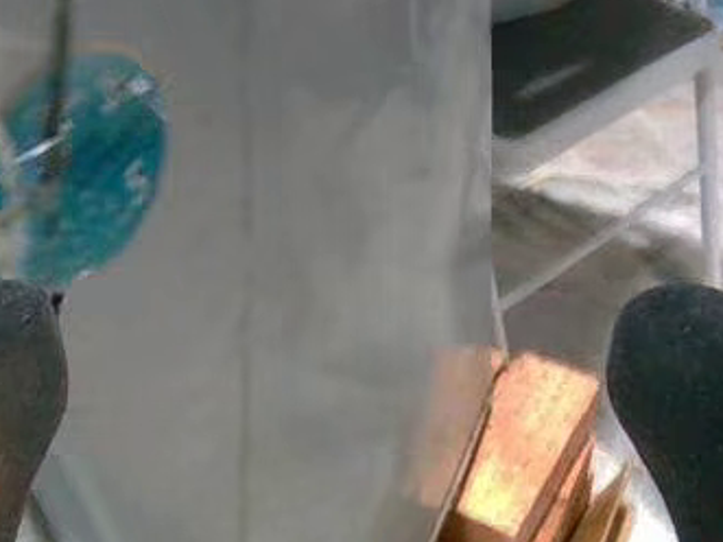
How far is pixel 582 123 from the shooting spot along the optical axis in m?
0.893

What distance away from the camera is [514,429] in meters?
0.813

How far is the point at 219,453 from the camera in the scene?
0.388 meters

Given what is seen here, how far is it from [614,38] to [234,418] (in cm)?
72.7

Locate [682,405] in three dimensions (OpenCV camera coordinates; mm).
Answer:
(31, 13, 89)

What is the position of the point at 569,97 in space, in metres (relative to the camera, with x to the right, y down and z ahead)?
(0.202, -0.170, 0.891)

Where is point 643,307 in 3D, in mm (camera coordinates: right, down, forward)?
(34, 4, 110)

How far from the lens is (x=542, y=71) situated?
919mm

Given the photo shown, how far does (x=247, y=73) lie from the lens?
34.4cm

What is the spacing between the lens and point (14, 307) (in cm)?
8.5

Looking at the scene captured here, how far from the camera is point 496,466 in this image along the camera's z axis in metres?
0.787

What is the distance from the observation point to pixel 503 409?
0.828 metres

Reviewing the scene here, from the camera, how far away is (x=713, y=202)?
3.687ft

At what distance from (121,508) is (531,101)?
660 mm
